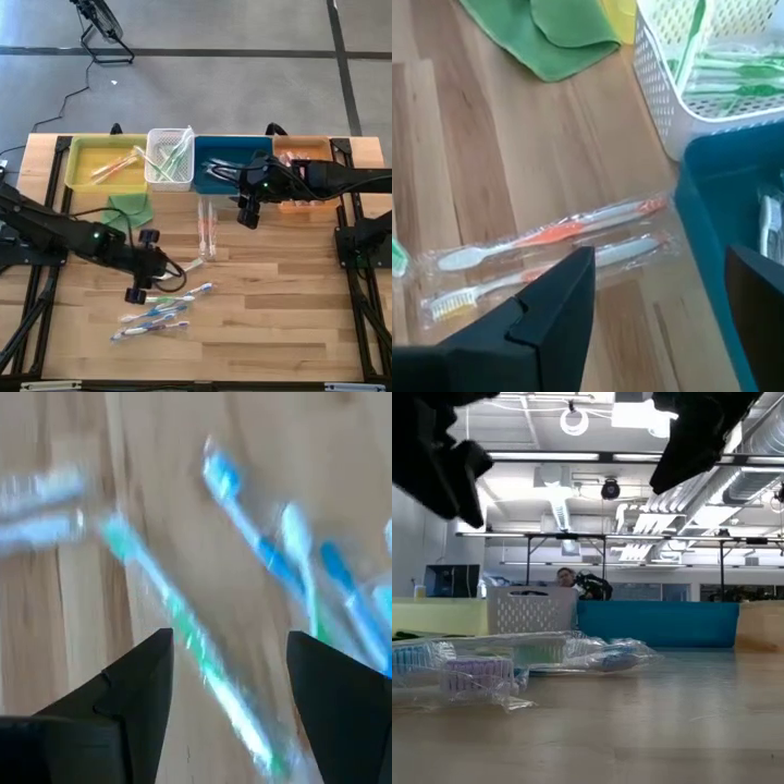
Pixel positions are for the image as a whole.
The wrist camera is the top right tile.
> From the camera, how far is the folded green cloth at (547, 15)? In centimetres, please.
39.9 centimetres
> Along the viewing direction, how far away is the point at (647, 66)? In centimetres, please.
34.2 centimetres
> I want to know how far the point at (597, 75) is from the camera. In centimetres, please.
38.7 centimetres
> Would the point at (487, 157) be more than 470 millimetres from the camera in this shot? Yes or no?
No
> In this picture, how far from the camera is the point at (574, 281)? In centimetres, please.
8.2 centimetres
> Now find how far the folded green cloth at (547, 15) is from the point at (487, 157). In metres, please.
0.162 metres
